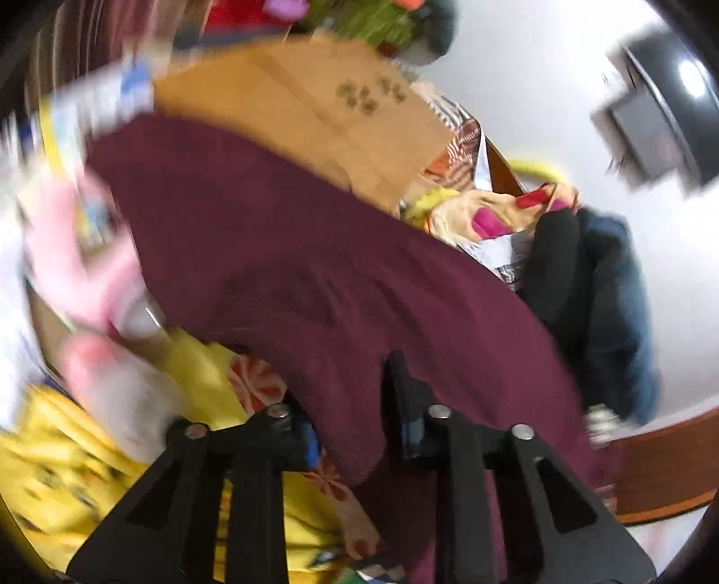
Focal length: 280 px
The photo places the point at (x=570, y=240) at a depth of 29.6cm.
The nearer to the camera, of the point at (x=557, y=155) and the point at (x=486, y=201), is the point at (x=486, y=201).
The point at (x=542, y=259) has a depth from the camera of 31.7cm.
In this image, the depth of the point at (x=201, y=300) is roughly 12.9cm.
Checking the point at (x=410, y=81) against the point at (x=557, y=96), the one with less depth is the point at (x=410, y=81).
